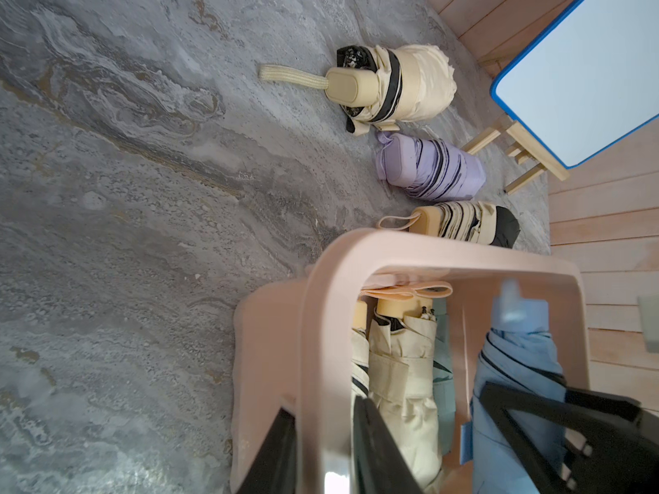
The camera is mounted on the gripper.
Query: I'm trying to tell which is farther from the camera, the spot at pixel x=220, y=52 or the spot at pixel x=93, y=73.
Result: The spot at pixel x=220, y=52.
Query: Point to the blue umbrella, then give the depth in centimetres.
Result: x=512, y=367, 18.6 cm
